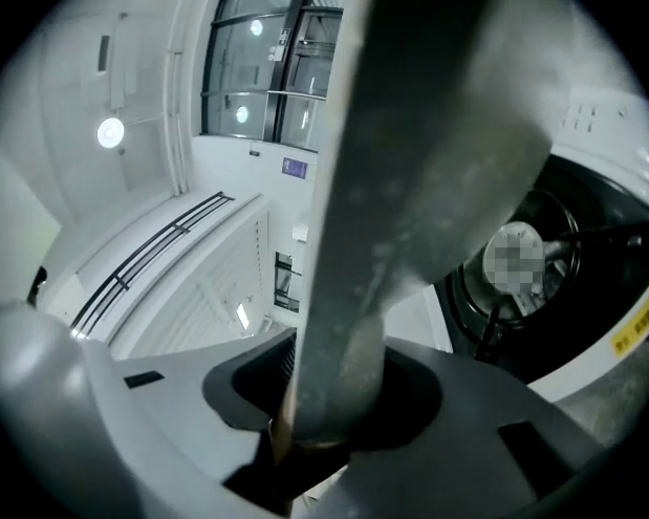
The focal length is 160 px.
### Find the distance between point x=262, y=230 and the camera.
341 cm.

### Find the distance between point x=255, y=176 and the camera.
266 cm.

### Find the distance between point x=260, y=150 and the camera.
232 cm.

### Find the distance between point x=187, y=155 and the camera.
248 cm.

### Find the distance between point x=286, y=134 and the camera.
229 cm.

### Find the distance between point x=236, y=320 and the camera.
356 cm.

